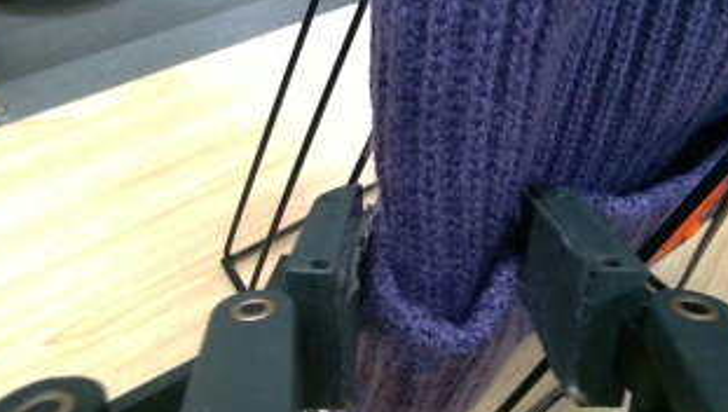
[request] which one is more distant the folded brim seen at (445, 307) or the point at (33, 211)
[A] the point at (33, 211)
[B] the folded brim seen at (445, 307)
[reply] [A]
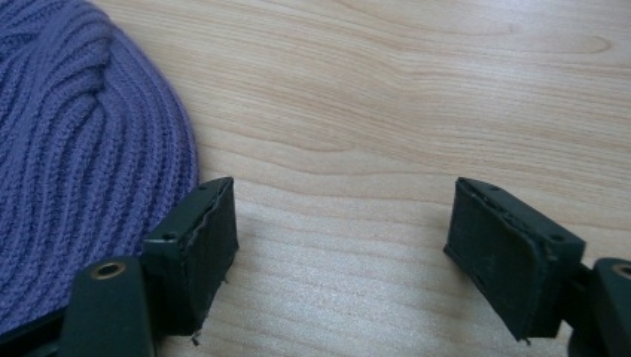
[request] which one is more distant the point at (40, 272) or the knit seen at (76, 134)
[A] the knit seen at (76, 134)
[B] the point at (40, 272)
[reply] [A]
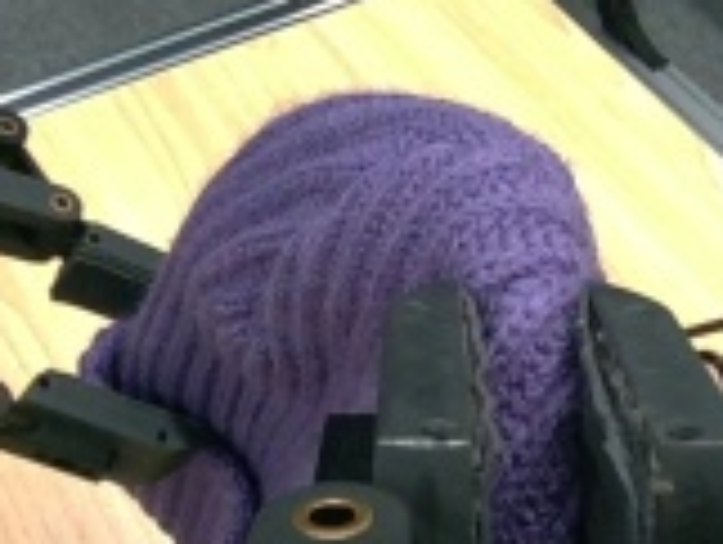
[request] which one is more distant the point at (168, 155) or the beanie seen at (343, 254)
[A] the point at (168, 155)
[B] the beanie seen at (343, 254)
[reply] [A]
